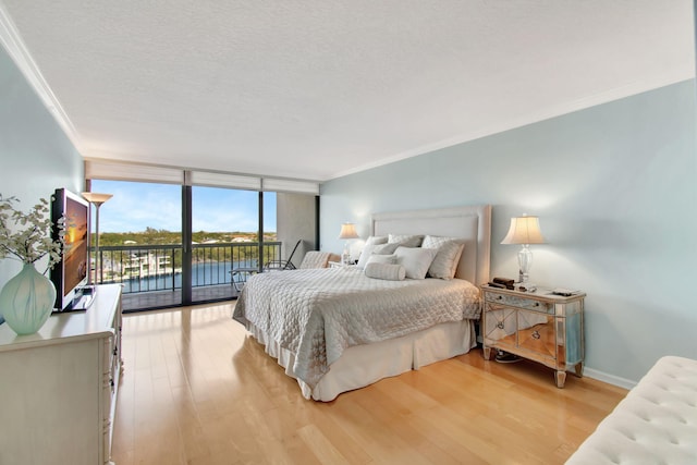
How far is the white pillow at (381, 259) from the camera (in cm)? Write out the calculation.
Edge pixels: (367, 259), (396, 258)
True size: about 32.5 cm
Size in the image = sqrt((396 - 367)^2 + (259 - 258)^2) = 29 px
Focal length: about 310 px
Depth = focal length * true size / size in the image = 310 * 32.5 / 29 = 347.4 cm
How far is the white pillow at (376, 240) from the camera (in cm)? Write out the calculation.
Edge pixels: (366, 240), (387, 240)
True size: about 29.2 cm
Size in the image = 387 - 366 = 21 px
Depth = focal length * true size / size in the image = 310 * 29.2 / 21 = 431.0 cm
